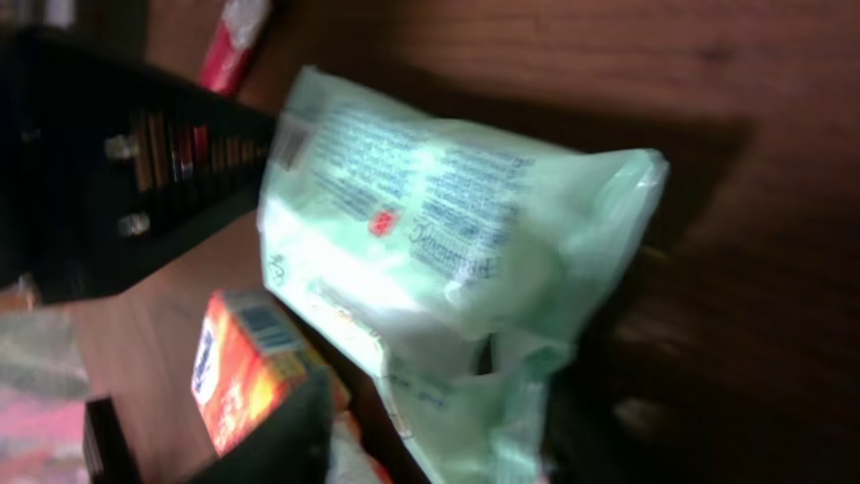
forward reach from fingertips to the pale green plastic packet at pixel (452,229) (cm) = 0.6
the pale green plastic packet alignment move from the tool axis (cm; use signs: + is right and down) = (+0.5, -3.8)
